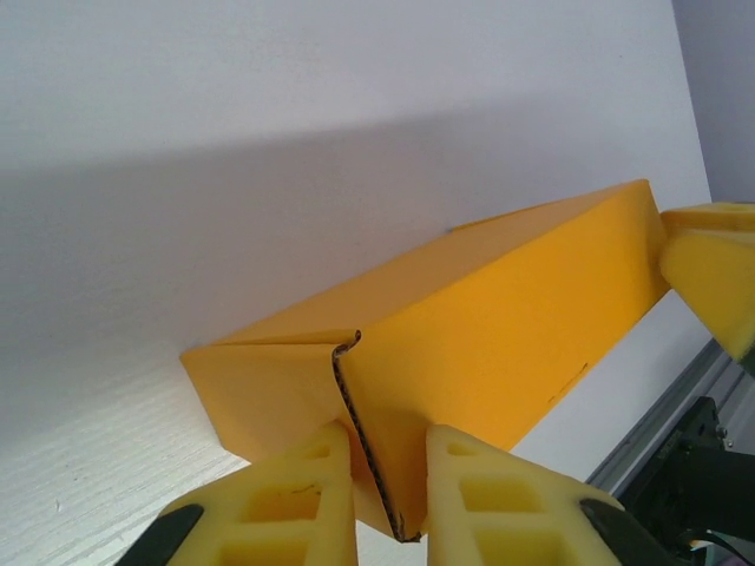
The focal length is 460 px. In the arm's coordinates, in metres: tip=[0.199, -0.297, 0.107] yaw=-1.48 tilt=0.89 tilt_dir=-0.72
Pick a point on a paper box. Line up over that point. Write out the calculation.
Paper box: at (467, 335)
Spot straight below the gripper: (383, 454)
Gap right in the image ≈ 0.022 m
Gap up in the image ≈ 0.024 m
Image right, in the arm's axes = (cos(yaw), sin(yaw)) = (cos(-1.48), sin(-1.48)) = (0.091, -0.996)
Image up, in the arm's axes = (-sin(yaw), cos(yaw)) = (0.996, 0.091)
Move = gap right * image right + gap up * image up = 0.022 * (0.091, -0.996) + 0.024 * (0.996, 0.091) = (0.026, -0.020) m
Target = tip + move = (0.199, -0.297) + (0.026, -0.020) = (0.225, -0.317) m
Distance to move = sqrt(0.026^2 + (-0.020)^2) = 0.033 m
Lined up before the move (within 0.02 m)? 0.033 >= 0.02, so no
